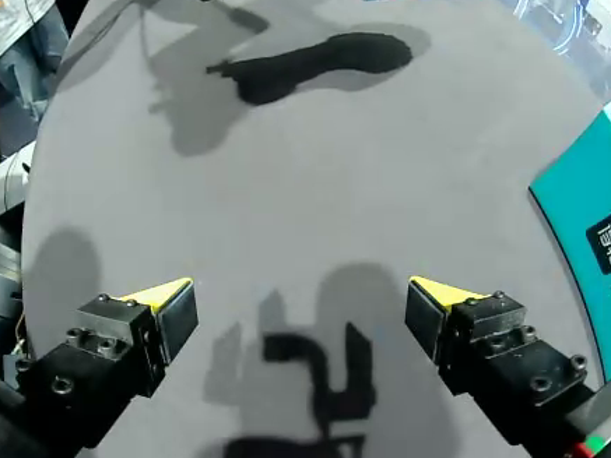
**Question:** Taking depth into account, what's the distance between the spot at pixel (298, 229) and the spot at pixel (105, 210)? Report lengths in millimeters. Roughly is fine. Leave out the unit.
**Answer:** 214

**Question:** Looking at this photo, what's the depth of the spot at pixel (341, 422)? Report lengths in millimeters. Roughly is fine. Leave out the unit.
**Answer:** 206

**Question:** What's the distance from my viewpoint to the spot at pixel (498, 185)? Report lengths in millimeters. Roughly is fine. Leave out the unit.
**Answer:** 270

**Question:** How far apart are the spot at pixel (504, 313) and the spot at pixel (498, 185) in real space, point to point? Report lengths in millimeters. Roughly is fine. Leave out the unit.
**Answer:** 263

